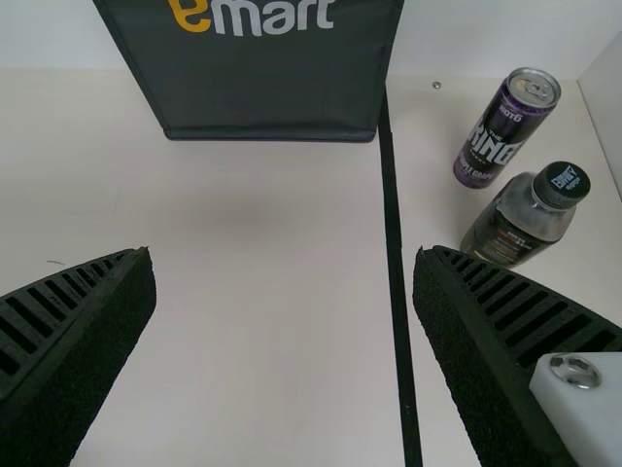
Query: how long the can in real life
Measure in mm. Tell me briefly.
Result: Roughly 157 mm.
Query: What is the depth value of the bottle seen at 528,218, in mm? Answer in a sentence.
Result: I'd say 346 mm.
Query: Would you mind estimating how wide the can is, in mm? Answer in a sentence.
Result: I'd put it at 54 mm.
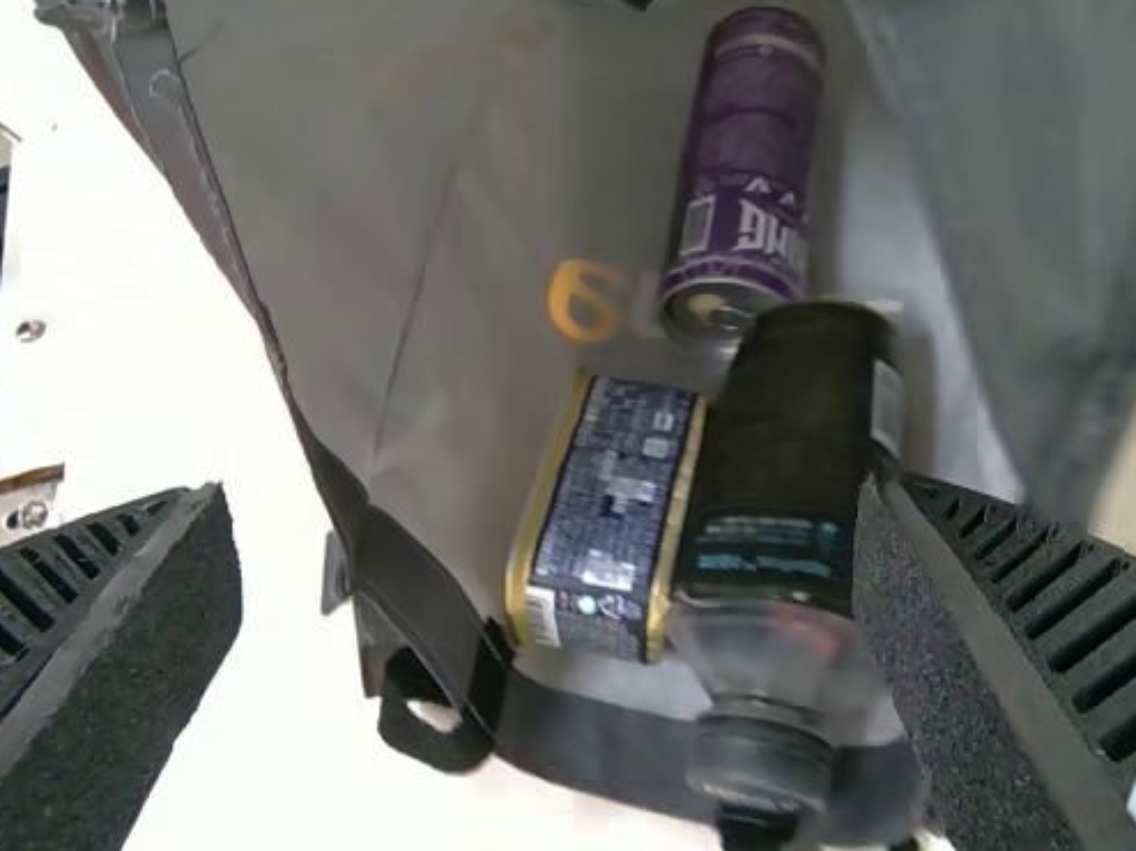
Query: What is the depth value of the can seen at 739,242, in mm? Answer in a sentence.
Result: I'd say 327 mm.
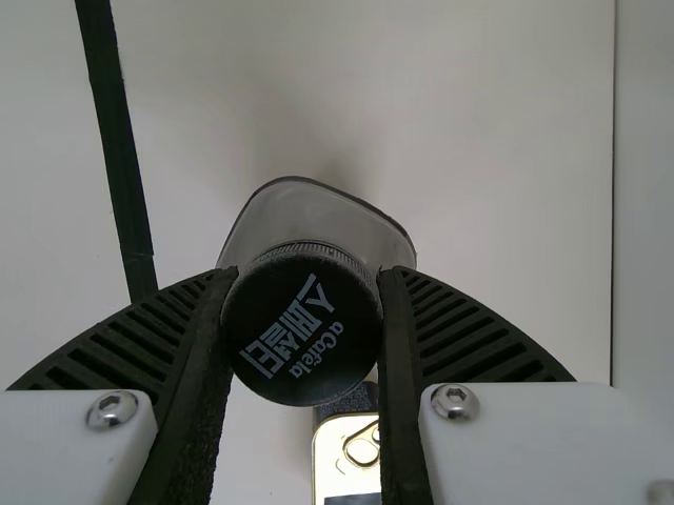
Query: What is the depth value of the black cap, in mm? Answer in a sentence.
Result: I'd say 92 mm.
